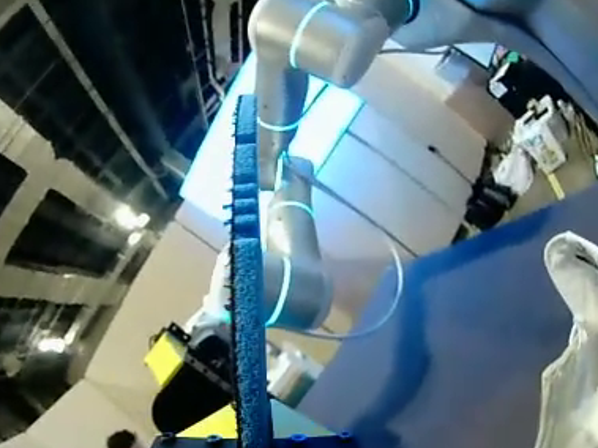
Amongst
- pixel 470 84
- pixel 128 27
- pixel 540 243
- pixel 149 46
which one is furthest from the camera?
pixel 149 46

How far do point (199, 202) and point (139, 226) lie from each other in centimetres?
412.5

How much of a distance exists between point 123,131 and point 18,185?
1.77m

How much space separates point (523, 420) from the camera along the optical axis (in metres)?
0.25

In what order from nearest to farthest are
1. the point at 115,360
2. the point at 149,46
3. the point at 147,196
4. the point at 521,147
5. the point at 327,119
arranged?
the point at 327,119 < the point at 521,147 < the point at 115,360 < the point at 149,46 < the point at 147,196

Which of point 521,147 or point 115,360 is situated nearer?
point 521,147

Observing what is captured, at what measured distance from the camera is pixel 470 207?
89.22 inches

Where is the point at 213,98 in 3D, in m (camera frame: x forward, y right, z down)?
(5.526, -1.437, -2.273)

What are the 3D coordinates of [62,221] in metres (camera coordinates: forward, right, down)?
(3.916, -3.346, -0.153)

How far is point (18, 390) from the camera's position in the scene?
3.52 meters

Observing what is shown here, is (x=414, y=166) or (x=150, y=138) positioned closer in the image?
(x=414, y=166)

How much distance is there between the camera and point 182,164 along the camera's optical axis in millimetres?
5430

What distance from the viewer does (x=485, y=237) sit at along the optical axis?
2.038 ft

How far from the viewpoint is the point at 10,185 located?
288.7 cm

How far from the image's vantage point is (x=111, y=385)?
2219mm

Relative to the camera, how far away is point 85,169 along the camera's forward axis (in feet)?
13.04

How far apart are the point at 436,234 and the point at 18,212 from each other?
4.61 meters

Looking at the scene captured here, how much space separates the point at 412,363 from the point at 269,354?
5.115 ft

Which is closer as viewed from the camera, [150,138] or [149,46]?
[149,46]

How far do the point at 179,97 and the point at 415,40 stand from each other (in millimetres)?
5288

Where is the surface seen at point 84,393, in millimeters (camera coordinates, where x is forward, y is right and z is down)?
(2107, -1790, 1384)

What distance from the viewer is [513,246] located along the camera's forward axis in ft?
1.63

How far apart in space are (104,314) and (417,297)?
18.947ft
